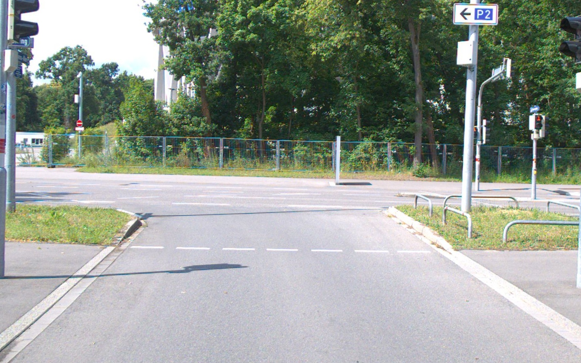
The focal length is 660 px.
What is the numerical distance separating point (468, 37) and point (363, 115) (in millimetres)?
8421

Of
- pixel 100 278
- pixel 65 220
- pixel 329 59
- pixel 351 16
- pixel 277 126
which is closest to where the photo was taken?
pixel 100 278

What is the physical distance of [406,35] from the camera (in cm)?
3649

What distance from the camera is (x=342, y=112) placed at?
1708 inches

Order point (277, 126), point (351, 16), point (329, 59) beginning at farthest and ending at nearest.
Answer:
point (277, 126) → point (329, 59) → point (351, 16)

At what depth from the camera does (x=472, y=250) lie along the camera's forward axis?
10312mm

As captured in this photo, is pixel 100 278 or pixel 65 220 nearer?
pixel 100 278

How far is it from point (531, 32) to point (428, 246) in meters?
45.8

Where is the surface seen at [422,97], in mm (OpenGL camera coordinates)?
(8586, 5198, -42446)

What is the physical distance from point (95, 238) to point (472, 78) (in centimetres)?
3524

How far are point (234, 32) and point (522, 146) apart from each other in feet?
65.9

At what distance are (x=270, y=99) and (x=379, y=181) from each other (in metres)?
13.1

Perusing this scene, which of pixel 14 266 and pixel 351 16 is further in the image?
pixel 351 16

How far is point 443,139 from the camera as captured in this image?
145 feet

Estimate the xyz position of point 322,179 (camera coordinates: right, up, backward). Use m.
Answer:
(1.78, 0.09, -36.75)

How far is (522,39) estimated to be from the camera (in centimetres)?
5279

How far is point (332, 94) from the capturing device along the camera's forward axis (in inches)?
1811

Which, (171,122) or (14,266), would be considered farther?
(171,122)

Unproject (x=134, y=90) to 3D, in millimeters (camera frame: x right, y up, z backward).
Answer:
(-10318, 5786, -44324)

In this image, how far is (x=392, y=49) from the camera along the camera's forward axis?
1622 inches

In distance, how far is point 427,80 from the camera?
42541 mm

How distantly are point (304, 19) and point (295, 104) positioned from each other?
5.98 metres

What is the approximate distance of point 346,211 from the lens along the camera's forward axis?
643 inches
